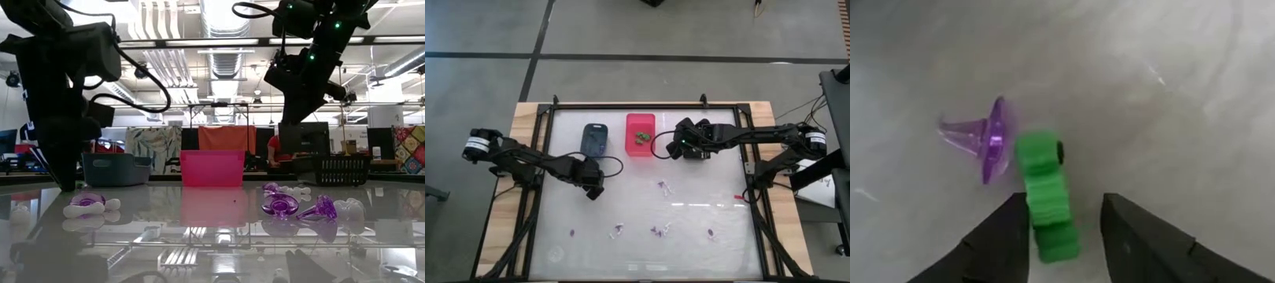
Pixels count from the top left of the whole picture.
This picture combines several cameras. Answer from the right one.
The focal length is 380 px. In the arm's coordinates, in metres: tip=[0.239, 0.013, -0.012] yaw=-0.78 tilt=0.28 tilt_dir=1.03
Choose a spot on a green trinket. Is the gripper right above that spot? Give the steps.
Green trinket: pixel (1047, 195)
Spot straight below the gripper: (1068, 210)
Error right in the picture ≈ -0.005 m
Error up in the picture ≈ 0.009 m
Picture right, in the arm's axes = (cos(yaw), sin(yaw)) = (cos(-0.78), sin(-0.78)) = (0.711, -0.703)
Picture up, in the arm's axes = (-sin(yaw), cos(yaw)) = (0.703, 0.711)
Move = error right × picture right + error up × picture up = -0.005 × (0.711, -0.703) + 0.009 × (0.703, 0.711) = (0.003, 0.010) m
Goal = tip + move = (0.239, 0.013) + (0.003, 0.010) = (0.242, 0.023) m
Distance to move = √(0.003² + 0.010²) = 0.010 m
Lined up (within 0.02 m)? 0.010 < 0.02, so yes
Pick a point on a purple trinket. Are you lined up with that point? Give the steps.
Purple trinket: pixel (984, 139)
Spot straight below the gripper: (1068, 210)
Error right in the picture ≈ -0.023 m
Error up in the picture ≈ 0.022 m
Picture right, in the arm's axes = (cos(yaw), sin(yaw)) = (cos(-0.78), sin(-0.78)) = (0.711, -0.703)
Picture up, in the arm's axes = (-sin(yaw), cos(yaw)) = (0.703, 0.711)
Move = error right × picture right + error up × picture up = -0.023 × (0.711, -0.703) + 0.022 × (0.703, 0.711) = (-0.001, 0.032) m
Goal = tip + move = (0.239, 0.013) + (-0.001, 0.032) = (0.238, 0.045) m
Distance to move = √((-0.001)² + 0.032²) = 0.032 m
Lined up (within 0.02 m)? 0.032 ≥ 0.02, so no
